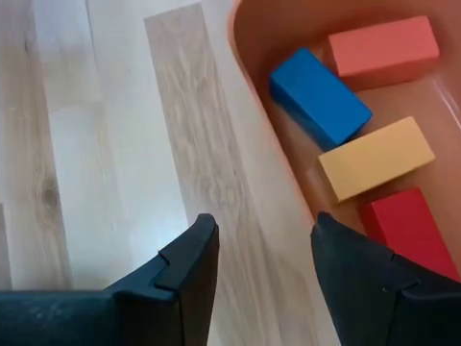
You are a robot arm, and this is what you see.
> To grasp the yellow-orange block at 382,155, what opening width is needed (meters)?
0.029 meters
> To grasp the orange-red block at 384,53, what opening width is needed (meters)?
0.037 meters
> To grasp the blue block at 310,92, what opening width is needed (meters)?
0.035 meters
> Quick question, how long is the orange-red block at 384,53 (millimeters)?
61 millimeters
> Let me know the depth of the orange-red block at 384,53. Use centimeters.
18.7 centimeters
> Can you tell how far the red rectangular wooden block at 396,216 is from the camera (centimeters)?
16.9 centimeters
